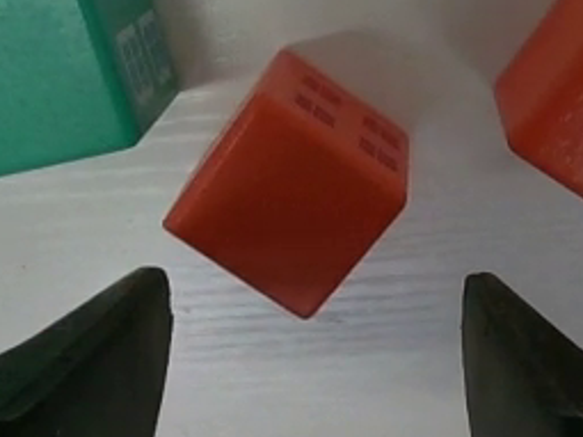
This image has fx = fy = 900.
teleop here, will the loose orange-red cube @ <286, 179> fit between the pads at 6 cm open? Answer in JSON.
=> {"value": true}
what is distance between the teal cube @ <42, 56> and the loose orange-red cube @ <286, 179>
(Unit: cm) Answer in JSON.
=> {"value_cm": 4.2}
